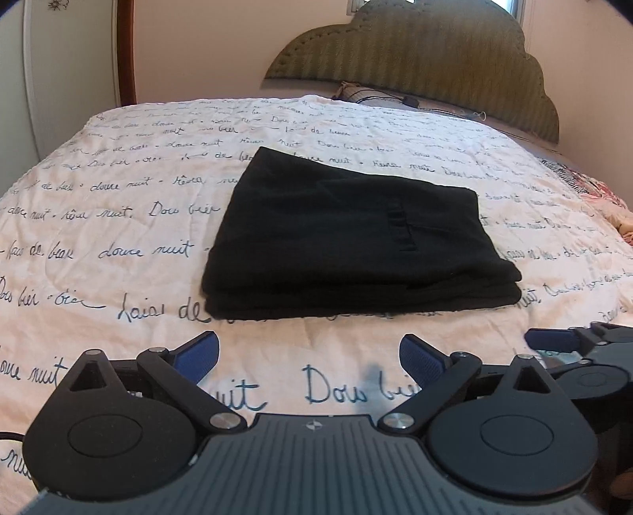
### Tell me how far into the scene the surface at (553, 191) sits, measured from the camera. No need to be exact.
19 in.

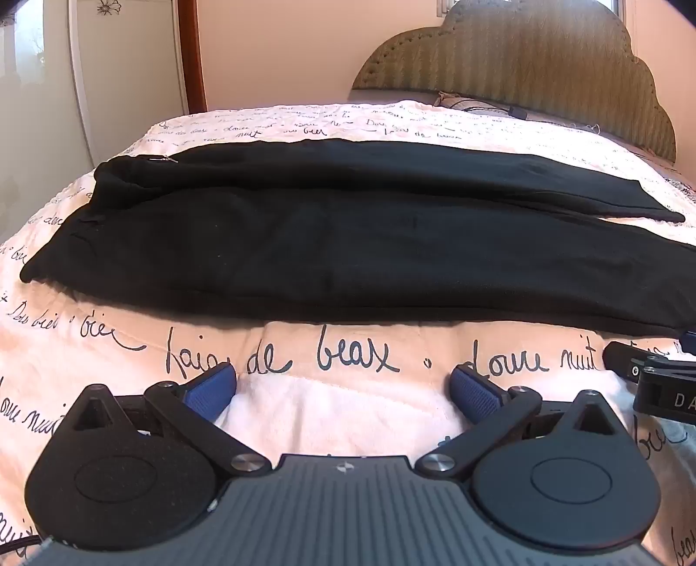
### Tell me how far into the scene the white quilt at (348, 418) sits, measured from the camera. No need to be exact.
5 in.

